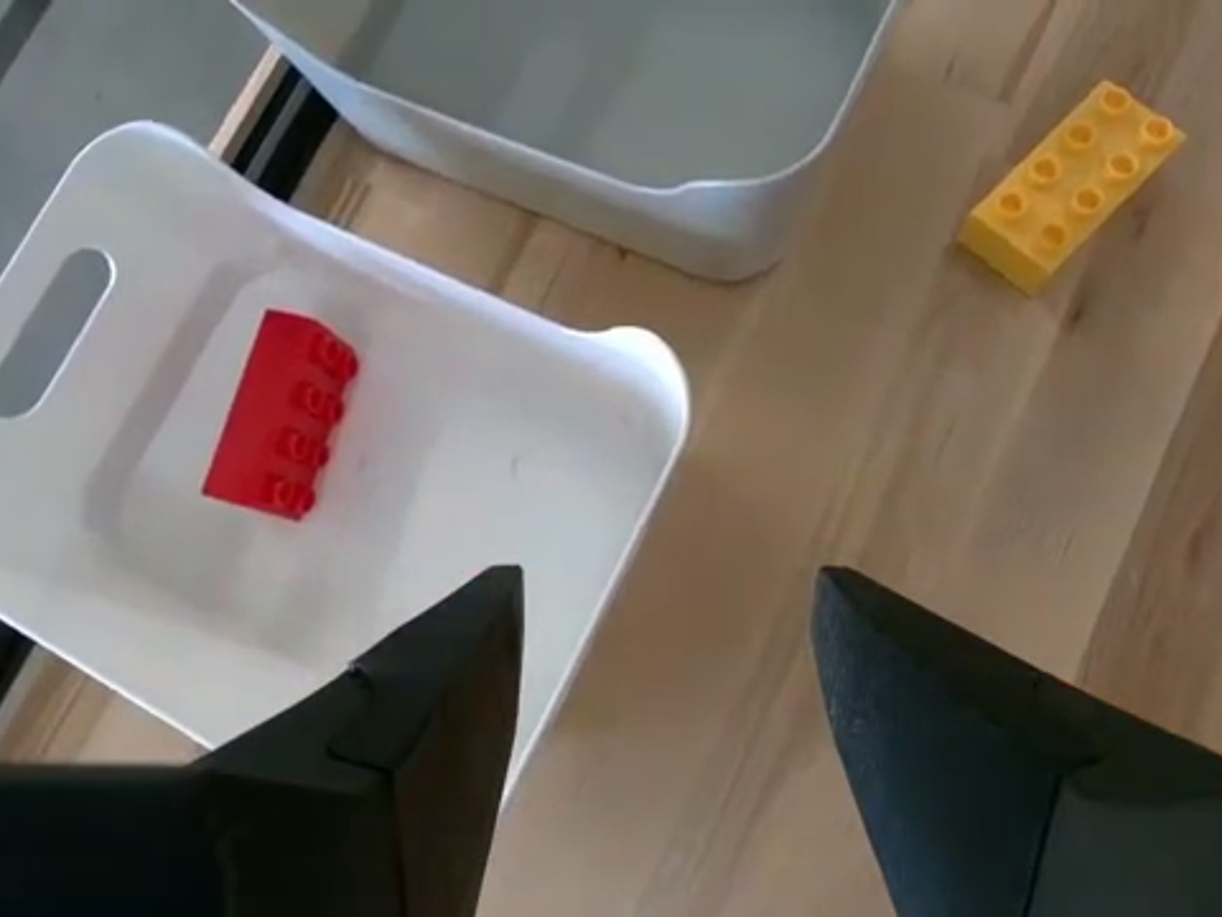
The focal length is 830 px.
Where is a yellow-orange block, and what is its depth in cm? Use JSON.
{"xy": [1113, 141], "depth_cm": 25.8}
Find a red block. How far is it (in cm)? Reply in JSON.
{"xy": [286, 408], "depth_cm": 26.3}
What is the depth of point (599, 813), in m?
0.256
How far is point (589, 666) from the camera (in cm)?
26.6
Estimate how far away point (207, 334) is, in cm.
30.2
